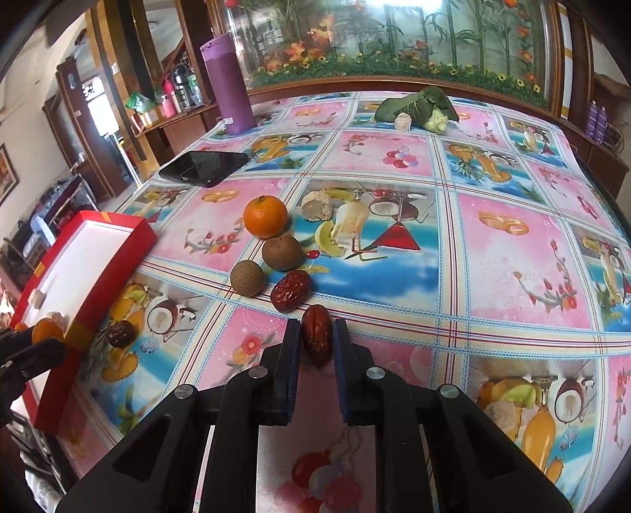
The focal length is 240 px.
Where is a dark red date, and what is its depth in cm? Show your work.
Pixel: (316, 319)
Edges: (316, 304), (317, 365)
Apparent span = sqrt((317 - 316)^2 + (365 - 304)^2) = 61 px
True span ≈ 3.3 cm
Depth = focal length * true span / apparent span = 240 * 3.3 / 61 = 13.0 cm
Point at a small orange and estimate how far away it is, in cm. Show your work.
Pixel: (266, 216)
Edges: (245, 206), (284, 226)
Apparent span = sqrt((284 - 245)^2 + (226 - 206)^2) = 44 px
True span ≈ 3.4 cm
Depth = focal length * true span / apparent span = 240 * 3.4 / 44 = 18.5 cm
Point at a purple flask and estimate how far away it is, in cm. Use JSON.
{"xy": [224, 64], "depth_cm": 31.3}
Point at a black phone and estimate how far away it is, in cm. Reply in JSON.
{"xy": [196, 168], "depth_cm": 30.6}
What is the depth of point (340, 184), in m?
0.224
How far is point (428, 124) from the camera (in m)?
0.289
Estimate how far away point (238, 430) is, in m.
0.052
